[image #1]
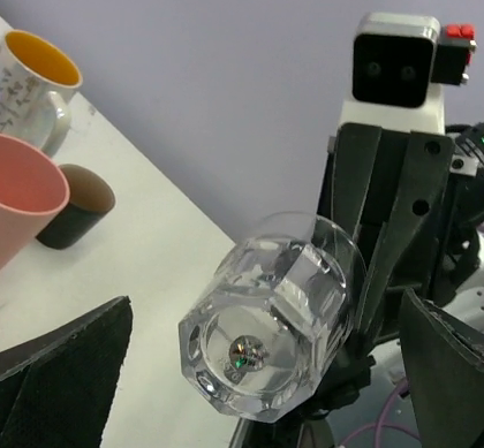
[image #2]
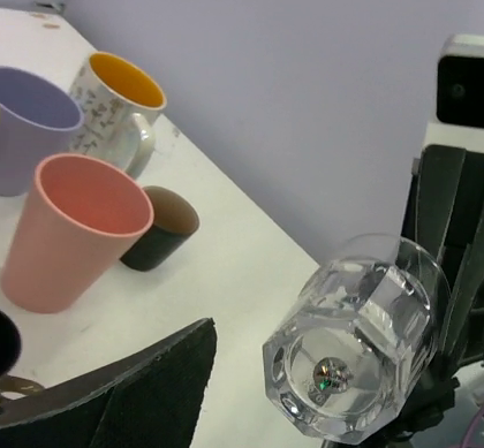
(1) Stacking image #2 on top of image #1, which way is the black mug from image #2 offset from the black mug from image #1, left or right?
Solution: right
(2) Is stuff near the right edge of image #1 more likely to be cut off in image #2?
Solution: yes
